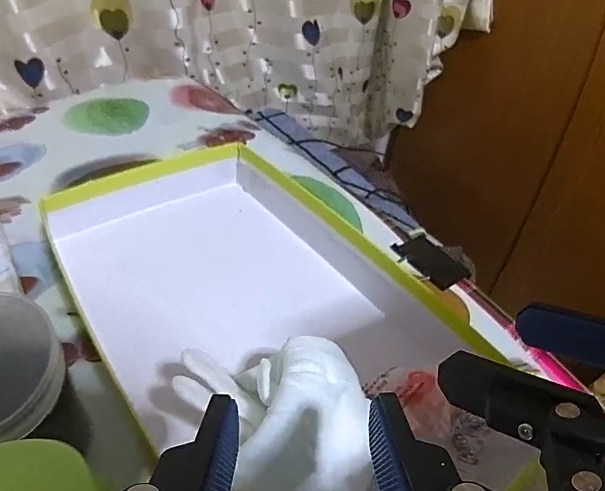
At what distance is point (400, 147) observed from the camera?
1.105 m

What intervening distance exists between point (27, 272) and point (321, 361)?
19.8cm

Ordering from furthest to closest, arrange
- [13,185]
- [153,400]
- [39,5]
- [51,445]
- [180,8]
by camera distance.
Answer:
[180,8] > [39,5] > [13,185] > [153,400] > [51,445]

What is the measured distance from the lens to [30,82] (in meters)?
0.525

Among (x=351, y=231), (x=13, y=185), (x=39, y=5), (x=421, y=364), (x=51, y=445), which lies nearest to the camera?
(x=51, y=445)

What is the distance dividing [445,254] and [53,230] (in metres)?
0.266

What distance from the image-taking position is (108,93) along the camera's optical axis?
471 mm

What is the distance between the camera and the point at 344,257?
0.276m

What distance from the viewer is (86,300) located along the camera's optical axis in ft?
0.780

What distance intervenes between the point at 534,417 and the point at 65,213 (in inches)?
10.85

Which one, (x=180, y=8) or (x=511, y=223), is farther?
(x=511, y=223)

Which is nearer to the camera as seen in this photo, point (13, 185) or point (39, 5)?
point (13, 185)

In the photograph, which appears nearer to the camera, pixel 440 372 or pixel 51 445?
pixel 51 445

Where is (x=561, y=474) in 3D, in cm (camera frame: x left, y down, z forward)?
(-5.9, 5.0, 8.2)

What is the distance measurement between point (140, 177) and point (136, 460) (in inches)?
7.37

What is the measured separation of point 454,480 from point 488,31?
3.143ft

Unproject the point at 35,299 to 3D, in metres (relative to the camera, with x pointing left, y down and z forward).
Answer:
(0.155, 0.028, 0.235)

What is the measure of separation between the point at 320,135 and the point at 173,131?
52.8 cm

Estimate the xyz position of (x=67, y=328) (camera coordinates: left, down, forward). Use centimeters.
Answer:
(12.7, 4.3, 22.4)

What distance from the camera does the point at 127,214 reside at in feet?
0.977

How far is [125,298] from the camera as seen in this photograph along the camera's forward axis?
0.244m

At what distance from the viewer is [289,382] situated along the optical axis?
15.7 centimetres

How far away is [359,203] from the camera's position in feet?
1.165
